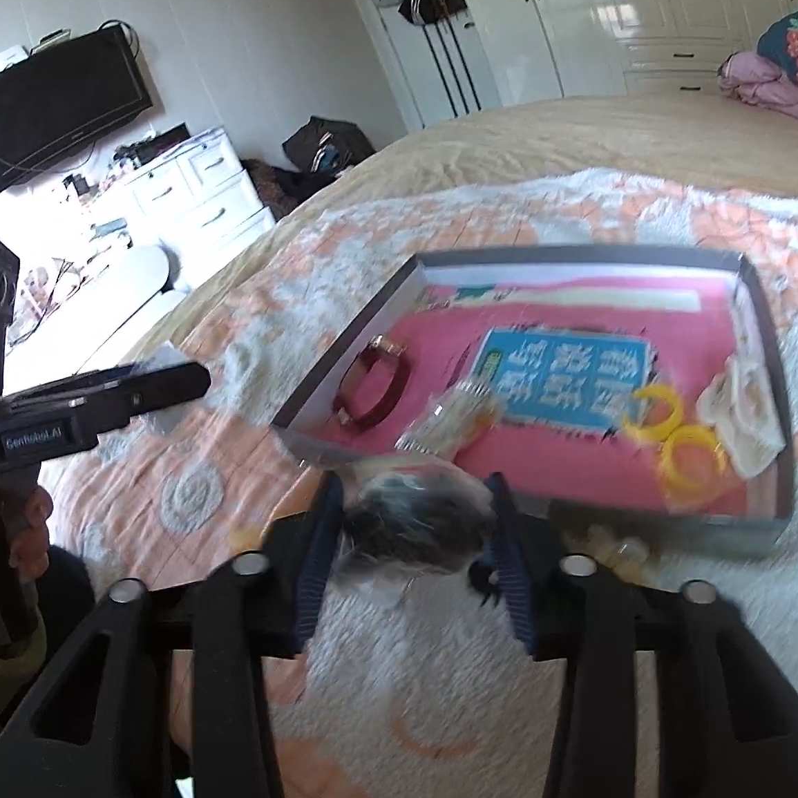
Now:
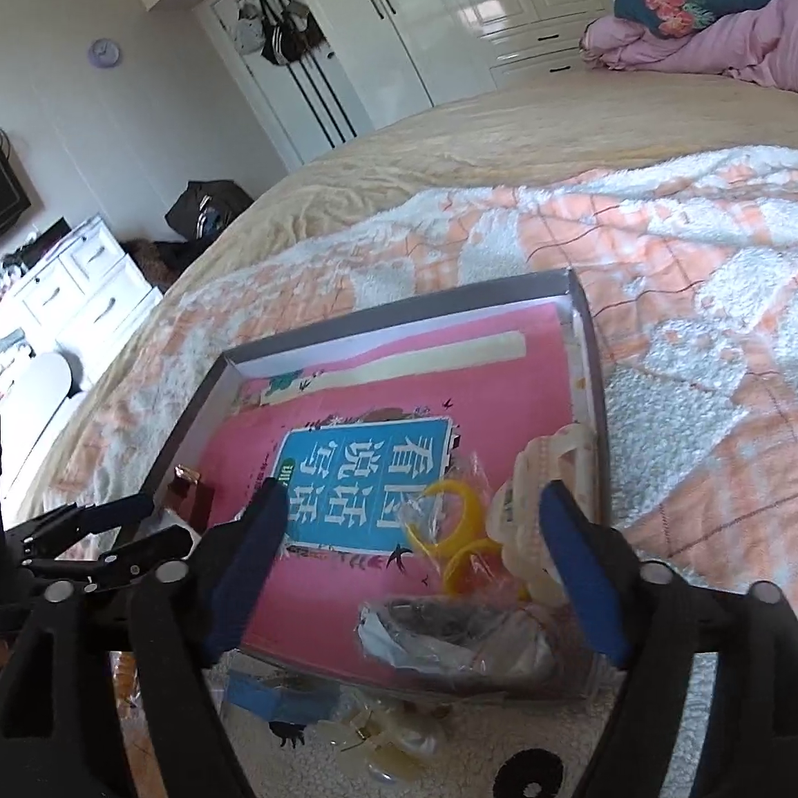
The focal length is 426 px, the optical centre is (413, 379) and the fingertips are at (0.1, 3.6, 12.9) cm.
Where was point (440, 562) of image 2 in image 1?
[655, 441]
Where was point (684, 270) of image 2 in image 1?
out of view
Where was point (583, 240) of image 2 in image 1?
[742, 240]
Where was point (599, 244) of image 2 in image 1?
[753, 246]
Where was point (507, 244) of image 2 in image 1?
[679, 227]
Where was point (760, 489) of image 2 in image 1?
out of view
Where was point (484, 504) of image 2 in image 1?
[690, 400]
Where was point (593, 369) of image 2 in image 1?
[764, 329]
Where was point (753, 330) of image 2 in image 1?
out of view
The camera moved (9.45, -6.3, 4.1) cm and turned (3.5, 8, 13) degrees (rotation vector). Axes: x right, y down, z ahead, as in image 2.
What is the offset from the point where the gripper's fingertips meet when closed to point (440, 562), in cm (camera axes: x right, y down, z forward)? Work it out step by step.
Match in image 1: (655, 441)
Lens distortion: too large to triangulate
Depth ≈ 17.1 cm
Right of the camera ≈ 1.2 cm
Down from the camera ≈ 7.9 cm
From the fingertips = (right, down, depth) − fingertips = (1.2, 7.9, 17.1) − (0.1, 3.6, 12.9) = (1.1, 4.3, 4.2) cm
Between the fingers? no
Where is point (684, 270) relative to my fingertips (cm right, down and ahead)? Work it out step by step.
Match in image 1: out of view, so can't triangulate
Depth ≈ 23.3 cm
Right of the camera ≈ 17.9 cm
Down from the camera ≈ -7.2 cm
From the fingertips = (right, down, depth) − fingertips = (17.9, -7.2, 23.3) − (0.1, 3.6, 12.9) = (17.8, -10.8, 10.4) cm
Between the fingers? no
